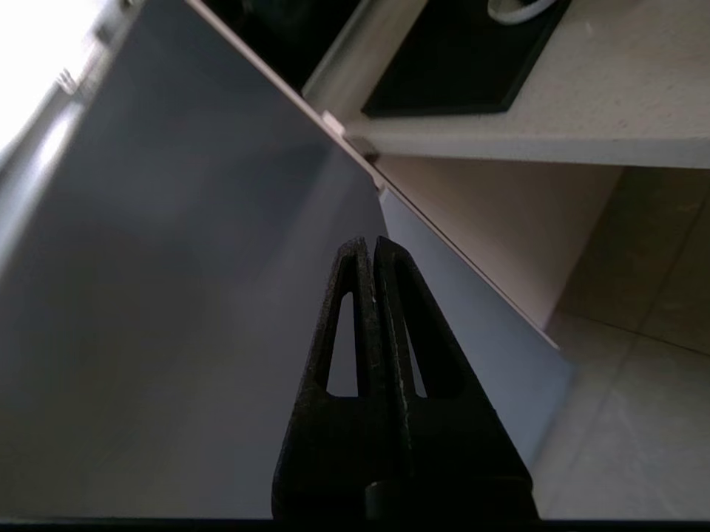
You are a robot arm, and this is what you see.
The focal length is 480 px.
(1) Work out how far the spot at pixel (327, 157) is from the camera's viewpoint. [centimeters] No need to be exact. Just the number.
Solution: 65
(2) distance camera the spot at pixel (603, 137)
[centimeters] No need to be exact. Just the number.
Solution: 42
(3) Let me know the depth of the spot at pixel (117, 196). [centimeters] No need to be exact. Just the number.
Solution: 50
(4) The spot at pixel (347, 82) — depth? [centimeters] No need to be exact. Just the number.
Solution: 75
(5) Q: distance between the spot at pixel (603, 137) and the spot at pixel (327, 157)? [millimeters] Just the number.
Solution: 343
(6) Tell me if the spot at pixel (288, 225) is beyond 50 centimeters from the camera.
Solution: Yes
